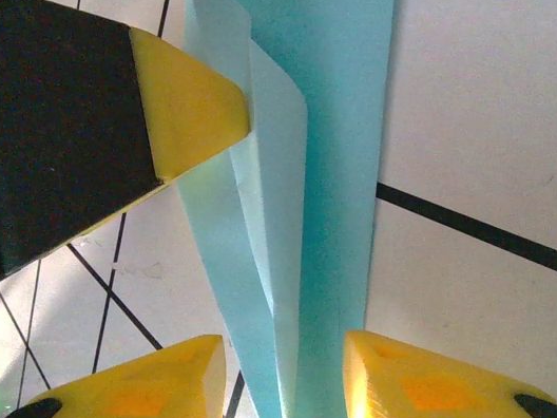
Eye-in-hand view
the point at column 533, row 12 depth value:
3.4 inches
the point at column 499, row 75 camera distance:
3.6 inches
camera range to the point at column 282, row 219:
4.7 inches
closer to viewer the point at column 37, row 45 vs the point at column 348, row 13:
The point at column 37, row 45
true distance the point at column 282, row 219 to the point at column 348, row 13:
2.4 inches
the point at column 32, row 207 z-depth:
3.0 inches
est. distance the point at column 533, row 12 to the point at column 37, row 45:
4.0 inches
